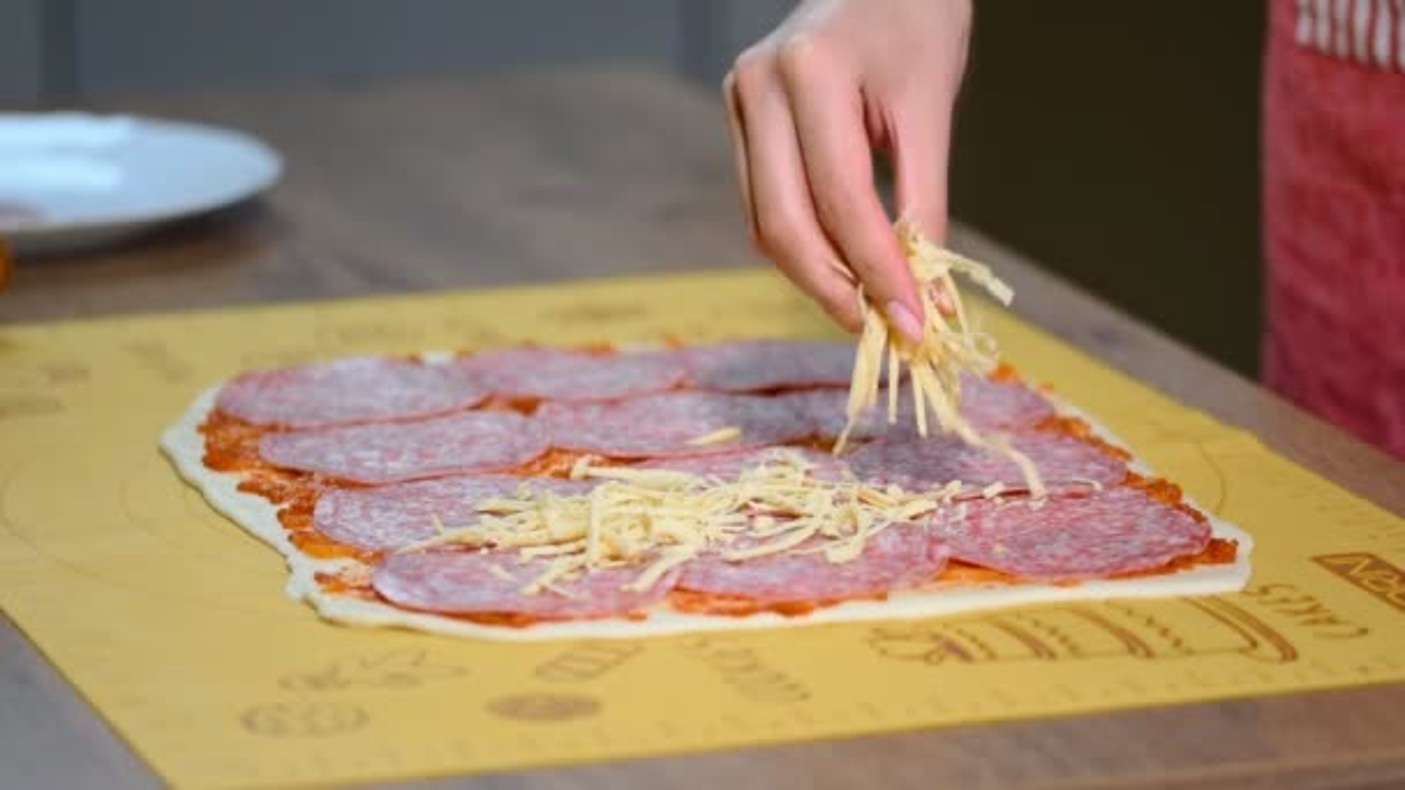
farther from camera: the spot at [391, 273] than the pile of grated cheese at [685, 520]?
Yes
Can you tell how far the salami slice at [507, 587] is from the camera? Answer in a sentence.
It's 1.08 m away.
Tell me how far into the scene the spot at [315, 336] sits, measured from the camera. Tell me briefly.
Around 1.40 m.
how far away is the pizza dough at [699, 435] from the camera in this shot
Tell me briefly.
Looks like 1.24 m.
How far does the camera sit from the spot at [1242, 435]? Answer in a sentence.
The depth is 1.25 m.
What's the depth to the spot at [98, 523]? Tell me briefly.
1.17 m from the camera.
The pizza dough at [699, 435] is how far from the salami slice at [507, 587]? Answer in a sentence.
It comes to 0.17 m.
